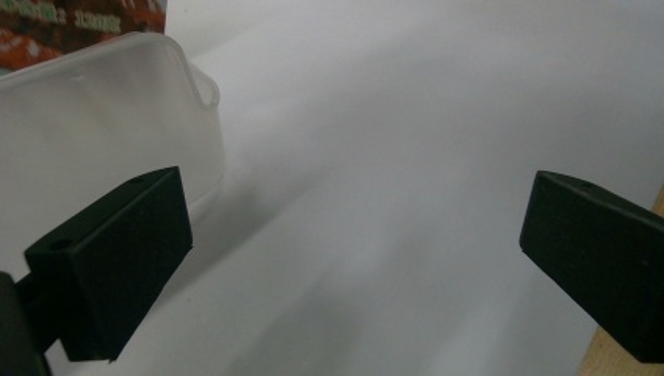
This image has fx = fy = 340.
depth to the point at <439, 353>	13.5 centimeters
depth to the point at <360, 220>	17.4 centimeters
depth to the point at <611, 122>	22.9 centimeters
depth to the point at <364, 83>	24.7 centimeters
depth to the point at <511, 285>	15.3 centimeters
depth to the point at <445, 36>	29.0 centimeters
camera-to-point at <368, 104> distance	23.2 centimeters
